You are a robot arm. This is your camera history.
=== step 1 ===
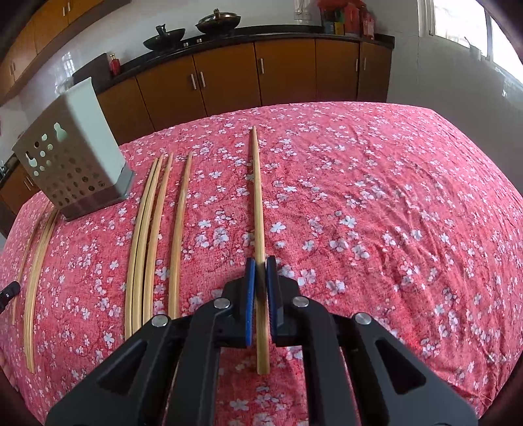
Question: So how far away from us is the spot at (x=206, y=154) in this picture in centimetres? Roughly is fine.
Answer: 22

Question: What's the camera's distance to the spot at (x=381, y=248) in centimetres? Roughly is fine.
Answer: 12

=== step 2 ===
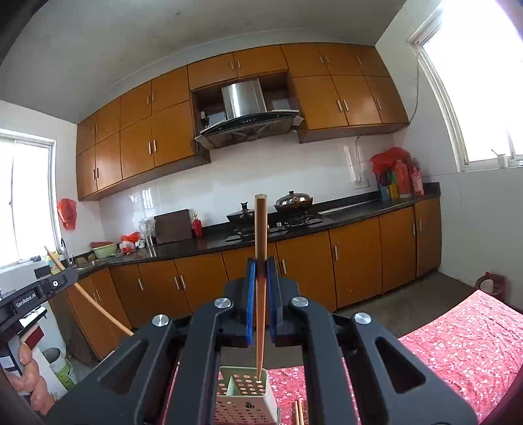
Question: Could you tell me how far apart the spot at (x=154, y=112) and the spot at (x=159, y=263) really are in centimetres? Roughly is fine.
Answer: 129

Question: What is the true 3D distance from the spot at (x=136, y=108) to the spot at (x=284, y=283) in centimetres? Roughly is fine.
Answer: 209

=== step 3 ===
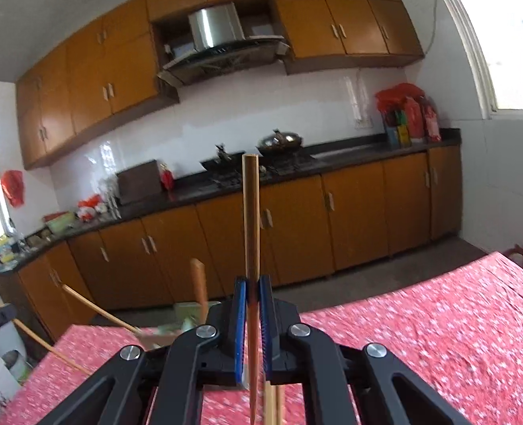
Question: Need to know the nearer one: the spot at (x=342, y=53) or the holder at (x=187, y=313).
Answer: holder at (x=187, y=313)

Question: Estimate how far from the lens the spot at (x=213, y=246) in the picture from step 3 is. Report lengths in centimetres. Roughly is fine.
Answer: 145

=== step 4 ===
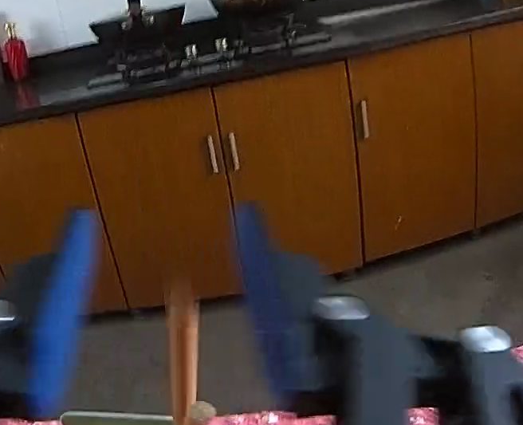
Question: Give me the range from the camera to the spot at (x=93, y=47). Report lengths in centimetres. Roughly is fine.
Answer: 163

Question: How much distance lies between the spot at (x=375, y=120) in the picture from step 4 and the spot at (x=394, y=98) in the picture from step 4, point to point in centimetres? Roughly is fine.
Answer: 8

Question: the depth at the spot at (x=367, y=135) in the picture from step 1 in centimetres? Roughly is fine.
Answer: 23

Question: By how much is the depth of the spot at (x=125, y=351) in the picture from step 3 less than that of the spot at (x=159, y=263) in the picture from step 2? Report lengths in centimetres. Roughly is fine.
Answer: 128

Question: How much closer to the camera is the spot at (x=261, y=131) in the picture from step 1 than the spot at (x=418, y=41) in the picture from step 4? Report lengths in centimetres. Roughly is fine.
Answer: 101

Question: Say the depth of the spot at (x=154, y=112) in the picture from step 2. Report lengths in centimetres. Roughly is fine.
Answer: 146

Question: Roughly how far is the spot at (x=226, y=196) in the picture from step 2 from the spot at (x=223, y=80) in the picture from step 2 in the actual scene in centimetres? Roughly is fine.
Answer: 106

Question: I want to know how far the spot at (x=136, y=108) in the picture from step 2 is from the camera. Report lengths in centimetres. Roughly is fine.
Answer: 146

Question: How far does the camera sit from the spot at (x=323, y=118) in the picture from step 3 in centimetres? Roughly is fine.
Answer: 179

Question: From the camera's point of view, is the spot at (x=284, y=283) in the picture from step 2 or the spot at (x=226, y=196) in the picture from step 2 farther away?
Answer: spot at (x=226, y=196) in the picture from step 2

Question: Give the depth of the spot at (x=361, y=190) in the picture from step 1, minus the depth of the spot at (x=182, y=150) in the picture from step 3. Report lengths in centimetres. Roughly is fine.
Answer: -166

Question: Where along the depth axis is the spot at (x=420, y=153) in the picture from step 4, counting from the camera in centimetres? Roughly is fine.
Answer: 140

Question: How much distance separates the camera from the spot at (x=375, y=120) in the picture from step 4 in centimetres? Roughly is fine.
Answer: 133

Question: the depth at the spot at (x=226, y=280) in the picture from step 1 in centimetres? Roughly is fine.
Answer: 12

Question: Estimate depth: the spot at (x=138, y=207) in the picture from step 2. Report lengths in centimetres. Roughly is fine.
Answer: 190

